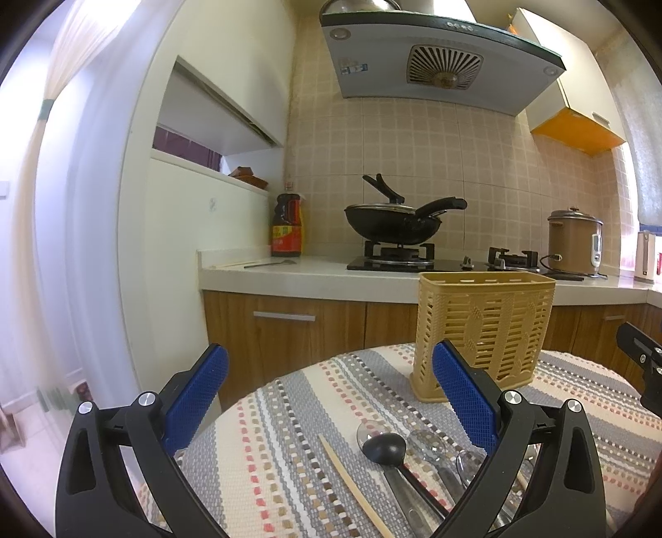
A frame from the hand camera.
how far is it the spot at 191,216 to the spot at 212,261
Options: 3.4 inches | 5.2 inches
5.2 inches
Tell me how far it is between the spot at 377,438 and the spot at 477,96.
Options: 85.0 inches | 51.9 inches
51.9 inches
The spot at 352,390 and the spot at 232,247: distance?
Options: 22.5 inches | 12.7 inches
22.5 inches
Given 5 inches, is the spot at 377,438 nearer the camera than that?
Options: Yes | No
No
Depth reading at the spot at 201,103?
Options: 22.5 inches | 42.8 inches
22.5 inches
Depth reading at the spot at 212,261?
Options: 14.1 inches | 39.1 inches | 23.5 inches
23.5 inches
